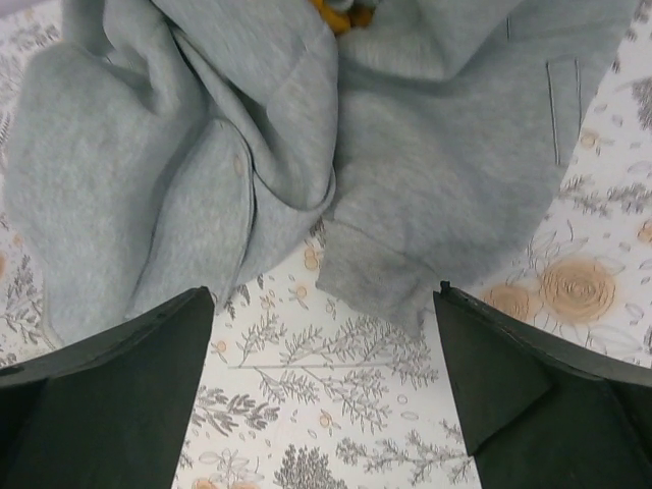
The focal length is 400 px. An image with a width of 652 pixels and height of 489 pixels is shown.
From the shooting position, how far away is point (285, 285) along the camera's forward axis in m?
0.317

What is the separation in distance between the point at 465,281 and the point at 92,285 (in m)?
0.253

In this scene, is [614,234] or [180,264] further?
[180,264]

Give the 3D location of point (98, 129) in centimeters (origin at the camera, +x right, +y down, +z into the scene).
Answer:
(-13.8, -7.2, 23.7)

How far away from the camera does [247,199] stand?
0.271 metres

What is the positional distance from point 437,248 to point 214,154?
0.552 ft

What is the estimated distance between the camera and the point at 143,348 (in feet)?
0.306

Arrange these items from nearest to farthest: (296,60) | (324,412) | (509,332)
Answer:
(509,332)
(296,60)
(324,412)

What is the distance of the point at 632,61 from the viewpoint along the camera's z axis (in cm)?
23.8

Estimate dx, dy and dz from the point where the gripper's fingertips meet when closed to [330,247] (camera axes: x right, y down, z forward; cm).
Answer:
(0.4, -2.0, 13.8)

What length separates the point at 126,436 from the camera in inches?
3.40

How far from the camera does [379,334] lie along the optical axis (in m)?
0.283

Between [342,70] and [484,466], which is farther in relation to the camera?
[342,70]

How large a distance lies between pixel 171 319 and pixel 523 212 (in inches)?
8.49

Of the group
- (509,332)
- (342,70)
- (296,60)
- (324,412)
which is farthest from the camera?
(324,412)

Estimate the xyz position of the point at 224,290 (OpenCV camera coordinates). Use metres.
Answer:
(-0.082, 0.033, 0.319)

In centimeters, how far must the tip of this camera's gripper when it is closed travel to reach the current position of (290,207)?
12.3

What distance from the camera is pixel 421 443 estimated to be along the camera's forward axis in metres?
0.263

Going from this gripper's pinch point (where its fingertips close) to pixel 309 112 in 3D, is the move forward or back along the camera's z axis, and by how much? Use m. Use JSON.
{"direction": "forward", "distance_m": 0.081}

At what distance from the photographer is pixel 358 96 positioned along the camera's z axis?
26.1 centimetres

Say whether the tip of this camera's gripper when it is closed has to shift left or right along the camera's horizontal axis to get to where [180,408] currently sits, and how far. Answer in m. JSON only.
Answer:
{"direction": "left", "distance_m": 0.042}

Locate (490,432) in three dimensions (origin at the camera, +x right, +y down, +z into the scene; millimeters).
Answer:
(42, 47, 101)

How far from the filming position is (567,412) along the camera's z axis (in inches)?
2.67

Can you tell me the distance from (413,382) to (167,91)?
0.249 metres

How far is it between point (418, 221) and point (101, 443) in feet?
0.680

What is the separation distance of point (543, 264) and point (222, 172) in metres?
0.222
